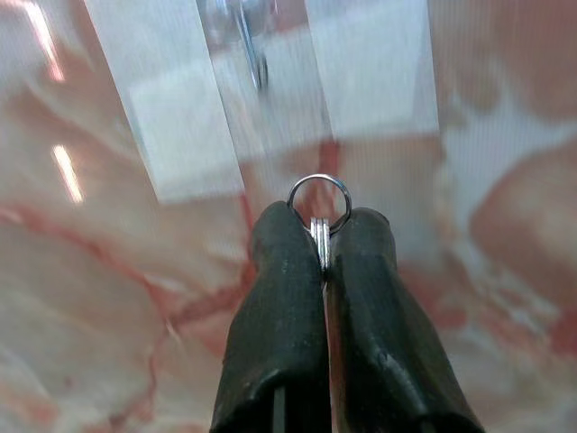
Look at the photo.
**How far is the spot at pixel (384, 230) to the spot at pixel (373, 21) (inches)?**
2.4 inches

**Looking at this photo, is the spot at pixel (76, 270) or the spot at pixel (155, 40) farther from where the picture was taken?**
the spot at pixel (76, 270)

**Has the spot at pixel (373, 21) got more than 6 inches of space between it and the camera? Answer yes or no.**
no

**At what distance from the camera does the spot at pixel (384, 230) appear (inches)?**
4.0 inches

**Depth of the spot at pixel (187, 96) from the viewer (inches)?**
4.7 inches

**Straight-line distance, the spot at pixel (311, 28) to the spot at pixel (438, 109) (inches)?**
1.8 inches

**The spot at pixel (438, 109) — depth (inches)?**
4.6 inches

